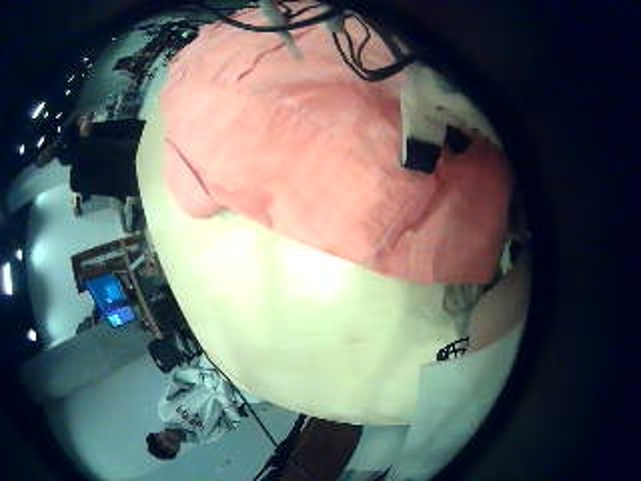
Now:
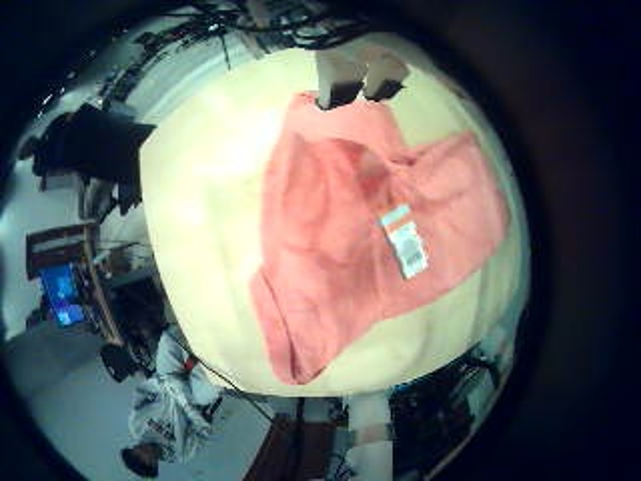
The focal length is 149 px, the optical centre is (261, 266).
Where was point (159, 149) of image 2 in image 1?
[143, 158]
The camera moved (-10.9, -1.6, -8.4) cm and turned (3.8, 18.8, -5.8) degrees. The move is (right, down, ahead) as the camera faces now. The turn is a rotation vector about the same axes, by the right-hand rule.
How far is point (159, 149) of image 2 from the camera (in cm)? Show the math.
In image 1: (143, 158)
Lens distortion: too large to triangulate
Depth by eye ≈ 26.8 cm
